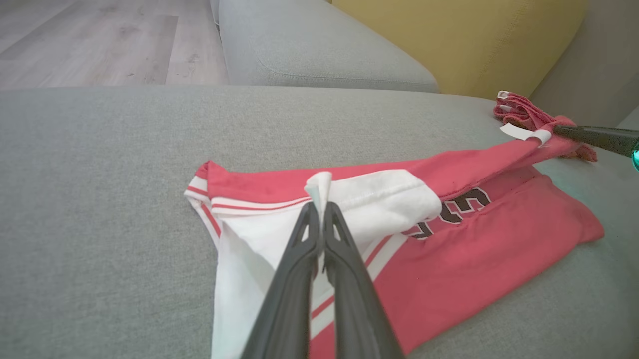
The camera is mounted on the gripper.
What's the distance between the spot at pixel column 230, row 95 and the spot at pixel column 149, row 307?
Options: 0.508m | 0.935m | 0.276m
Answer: 0.276m
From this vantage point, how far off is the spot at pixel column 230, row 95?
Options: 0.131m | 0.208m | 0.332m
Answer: 0.332m
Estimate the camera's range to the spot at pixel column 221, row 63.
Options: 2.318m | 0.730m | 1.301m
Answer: 1.301m
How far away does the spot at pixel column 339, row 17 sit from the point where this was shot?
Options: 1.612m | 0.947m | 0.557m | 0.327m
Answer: 0.947m
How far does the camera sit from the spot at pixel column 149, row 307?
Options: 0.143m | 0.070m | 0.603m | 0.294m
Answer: 0.143m
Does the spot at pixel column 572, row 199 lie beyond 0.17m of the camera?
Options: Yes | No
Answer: Yes
